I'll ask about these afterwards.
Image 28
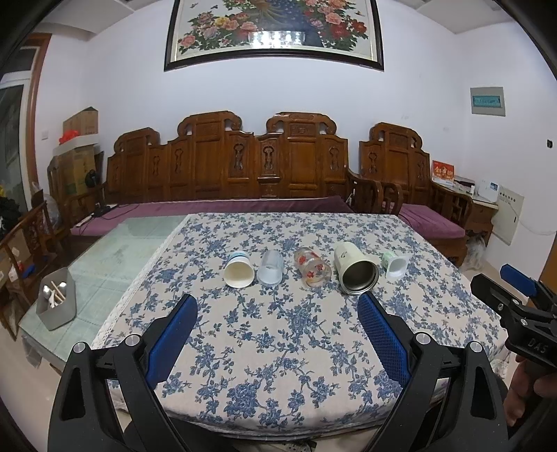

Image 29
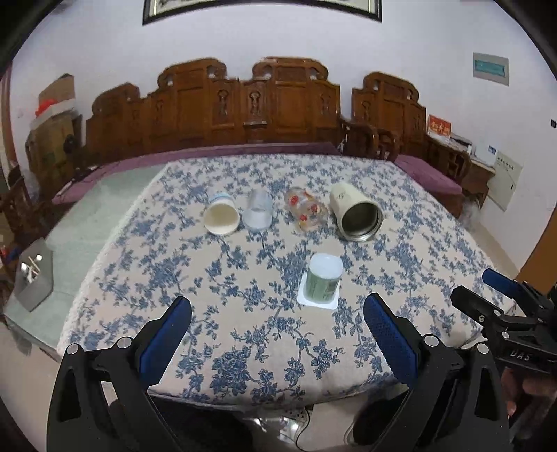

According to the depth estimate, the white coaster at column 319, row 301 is 0.30 meters from the camera.
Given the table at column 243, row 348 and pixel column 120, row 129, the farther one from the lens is pixel column 120, row 129.
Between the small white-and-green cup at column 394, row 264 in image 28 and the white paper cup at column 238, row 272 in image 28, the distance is 0.39 meters.
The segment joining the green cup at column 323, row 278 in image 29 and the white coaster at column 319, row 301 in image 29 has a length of 0.05 meters.
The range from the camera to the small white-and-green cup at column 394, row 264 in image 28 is 0.50 meters.
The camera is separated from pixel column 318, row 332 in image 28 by 0.37 meters.
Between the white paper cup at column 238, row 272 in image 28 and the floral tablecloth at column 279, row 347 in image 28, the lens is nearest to the floral tablecloth.
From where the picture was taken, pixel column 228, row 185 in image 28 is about 1.52 meters away.
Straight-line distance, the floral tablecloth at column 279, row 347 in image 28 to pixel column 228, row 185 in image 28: 1.37 meters.
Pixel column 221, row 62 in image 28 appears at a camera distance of 1.22 meters.
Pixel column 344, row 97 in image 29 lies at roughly 1.28 meters from the camera.
